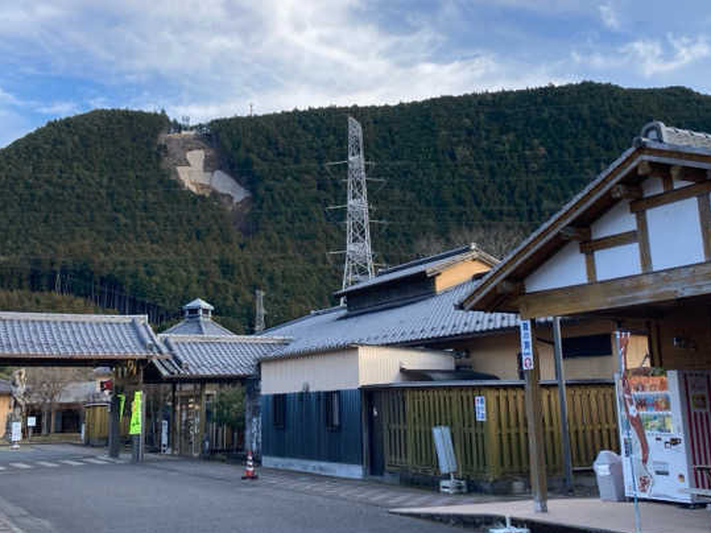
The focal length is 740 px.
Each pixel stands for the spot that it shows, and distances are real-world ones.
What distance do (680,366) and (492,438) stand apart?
4640 mm

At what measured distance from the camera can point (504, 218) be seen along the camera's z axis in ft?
250

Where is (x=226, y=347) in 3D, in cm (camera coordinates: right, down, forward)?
(-504, 315, 2887)

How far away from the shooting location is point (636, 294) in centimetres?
890

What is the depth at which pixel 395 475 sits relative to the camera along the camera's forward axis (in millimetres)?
17115

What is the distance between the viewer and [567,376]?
1860 centimetres

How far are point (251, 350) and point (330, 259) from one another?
5063 centimetres

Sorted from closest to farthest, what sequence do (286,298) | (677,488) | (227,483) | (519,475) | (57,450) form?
(677,488)
(519,475)
(227,483)
(57,450)
(286,298)

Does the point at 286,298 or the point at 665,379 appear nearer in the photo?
the point at 665,379

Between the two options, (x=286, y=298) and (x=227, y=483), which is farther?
(x=286, y=298)

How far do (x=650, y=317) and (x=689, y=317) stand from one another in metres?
0.51

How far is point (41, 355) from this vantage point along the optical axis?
24532 millimetres

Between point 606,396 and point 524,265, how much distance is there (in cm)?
754

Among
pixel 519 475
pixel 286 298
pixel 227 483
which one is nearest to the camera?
pixel 519 475

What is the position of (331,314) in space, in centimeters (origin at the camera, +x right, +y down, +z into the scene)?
(-106, 209, 3268)

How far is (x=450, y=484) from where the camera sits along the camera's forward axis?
1512 centimetres

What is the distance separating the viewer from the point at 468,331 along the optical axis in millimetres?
18922

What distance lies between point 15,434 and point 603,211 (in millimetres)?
31632

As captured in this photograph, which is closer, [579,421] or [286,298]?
[579,421]

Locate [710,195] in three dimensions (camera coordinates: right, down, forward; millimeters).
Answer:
(3819, -769, 8207)

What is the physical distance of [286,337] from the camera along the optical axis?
30.0 meters

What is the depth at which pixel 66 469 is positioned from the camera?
74.3 ft

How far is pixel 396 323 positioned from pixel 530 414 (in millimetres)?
12603
